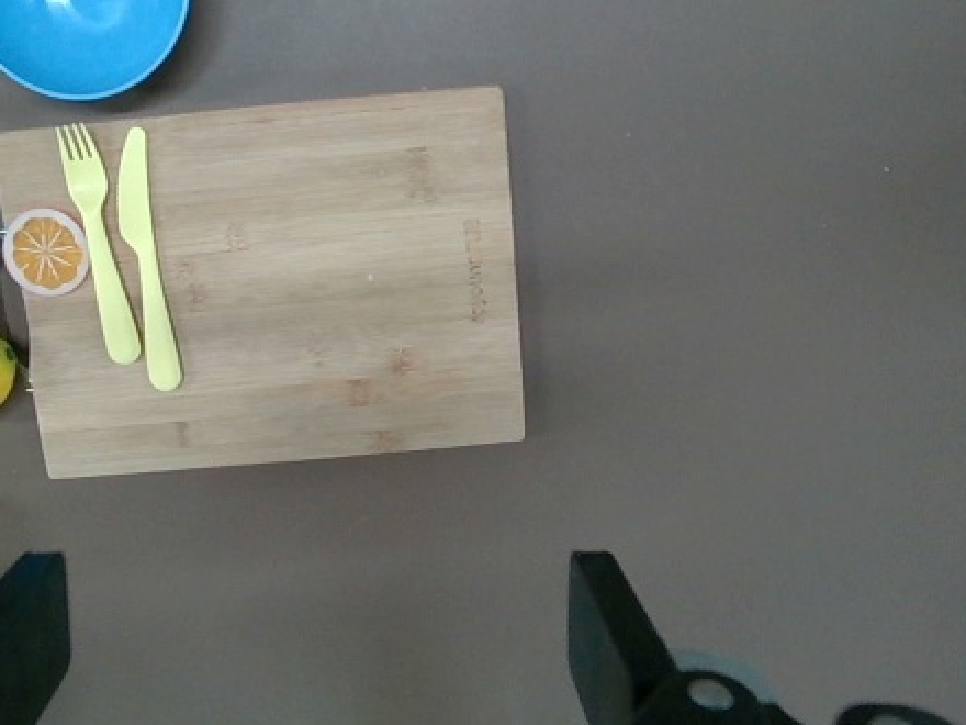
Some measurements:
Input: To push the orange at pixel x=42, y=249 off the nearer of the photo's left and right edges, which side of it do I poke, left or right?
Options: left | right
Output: right
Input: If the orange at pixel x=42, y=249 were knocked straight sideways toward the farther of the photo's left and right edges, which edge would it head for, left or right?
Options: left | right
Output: right
